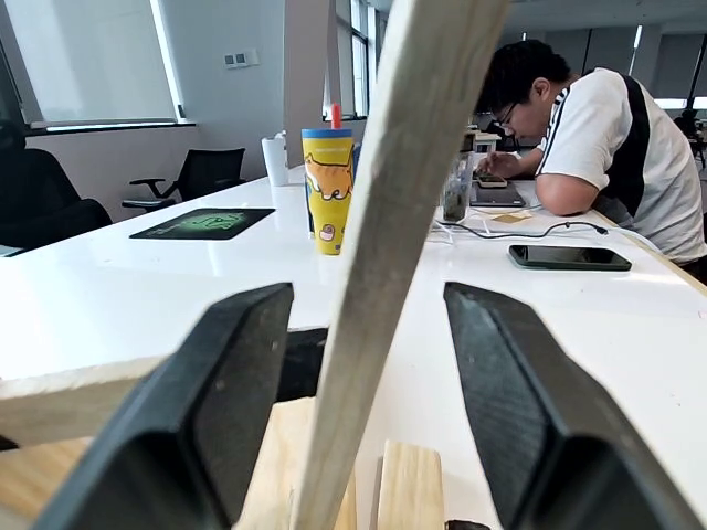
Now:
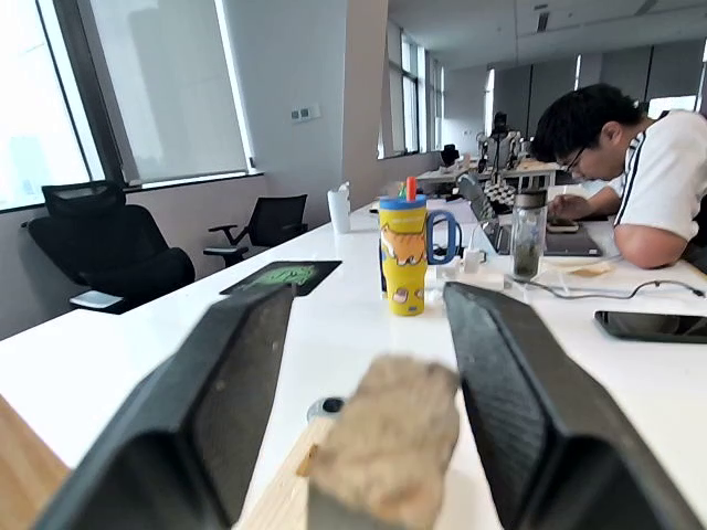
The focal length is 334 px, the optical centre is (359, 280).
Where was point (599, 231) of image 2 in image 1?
[525, 188]
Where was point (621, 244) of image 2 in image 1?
[541, 193]
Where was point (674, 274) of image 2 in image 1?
[583, 218]
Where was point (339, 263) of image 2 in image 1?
[272, 211]
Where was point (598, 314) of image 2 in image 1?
[511, 248]
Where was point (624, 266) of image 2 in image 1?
[542, 214]
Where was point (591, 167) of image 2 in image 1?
[522, 123]
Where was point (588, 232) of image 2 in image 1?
[515, 188]
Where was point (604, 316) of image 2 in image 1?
[517, 249]
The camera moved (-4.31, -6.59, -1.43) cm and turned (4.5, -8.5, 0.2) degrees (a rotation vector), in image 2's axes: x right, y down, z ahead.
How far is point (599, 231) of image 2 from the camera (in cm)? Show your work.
In image 1: (525, 188)
Lens distortion: small
Without the rotation = (525, 188) rotated by (-4.5, 8.5, -0.2) degrees = (588, 208)
Parallax in y = 208 - 231 = -23 px
Pixels from centre = 208 - 280 = -72 px
Depth = (focal length · move down - pixels from centre · move ahead) / parallax = (334 · (-6.59) - (-72) · (-1.43)) / (-23) = (-2201.06 - 102.96) / (-23) = -2304.02 / (-23) = 100.2 cm
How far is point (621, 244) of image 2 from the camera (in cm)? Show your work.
In image 1: (541, 193)
Lens distortion: small
Without the rotation = (541, 193) rotated by (-4.5, 8.5, -0.2) degrees = (607, 213)
Parallax in y = 213 - 244 = -31 px
Pixels from centre = 213 - 280 = -67 px
Depth = (focal length · move down - pixels from centre · move ahead) / parallax = (334 · (-6.59) - (-67) · (-1.43)) / (-31) = (-2201.06 - 95.81) / (-31) = -2296.87 / (-31) = 74.1 cm
